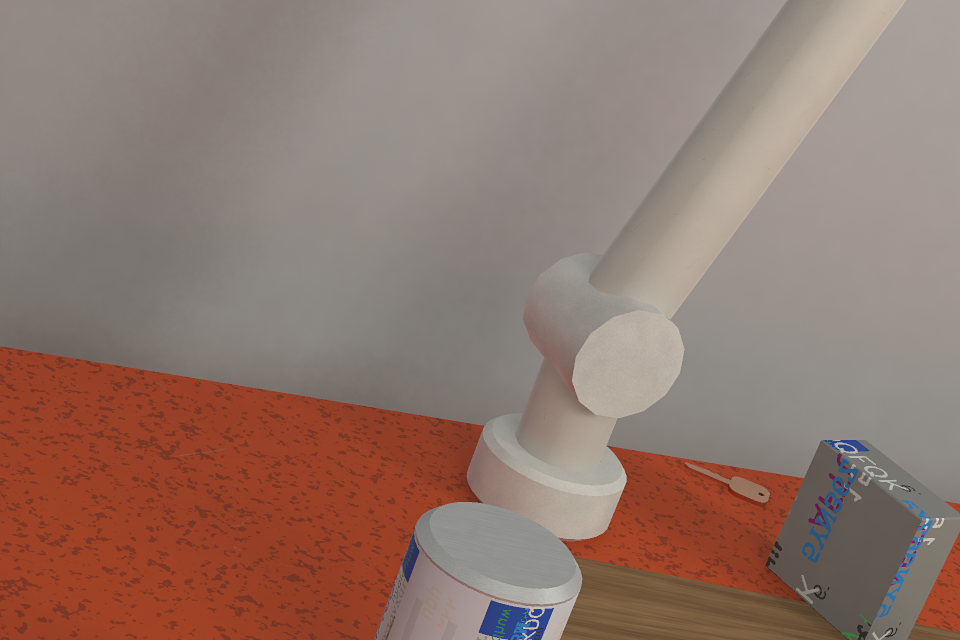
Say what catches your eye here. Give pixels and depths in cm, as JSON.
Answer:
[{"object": "key", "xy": [736, 486], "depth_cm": 114.1}]

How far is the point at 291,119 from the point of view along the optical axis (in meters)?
1.15

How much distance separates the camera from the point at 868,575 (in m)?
1.00

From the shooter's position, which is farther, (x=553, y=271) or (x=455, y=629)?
(x=553, y=271)

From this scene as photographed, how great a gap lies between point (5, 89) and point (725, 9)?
445mm

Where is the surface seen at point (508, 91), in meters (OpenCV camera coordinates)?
(0.018, -0.142, 1.185)

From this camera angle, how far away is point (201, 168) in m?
1.15

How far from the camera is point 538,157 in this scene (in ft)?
3.98

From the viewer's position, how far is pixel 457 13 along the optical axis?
3.779 feet

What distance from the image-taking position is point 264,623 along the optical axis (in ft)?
2.76

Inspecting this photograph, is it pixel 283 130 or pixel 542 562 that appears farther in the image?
pixel 283 130

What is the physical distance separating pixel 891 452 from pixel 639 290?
1.649 feet

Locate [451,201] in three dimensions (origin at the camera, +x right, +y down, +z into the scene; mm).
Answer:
(-18, -75, 1208)

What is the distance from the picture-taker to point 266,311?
120.6 cm

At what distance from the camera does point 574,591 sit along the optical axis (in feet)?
2.32

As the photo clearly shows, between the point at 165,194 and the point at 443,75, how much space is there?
18.4cm

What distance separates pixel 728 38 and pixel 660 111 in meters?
0.06

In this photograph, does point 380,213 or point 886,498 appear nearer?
point 886,498
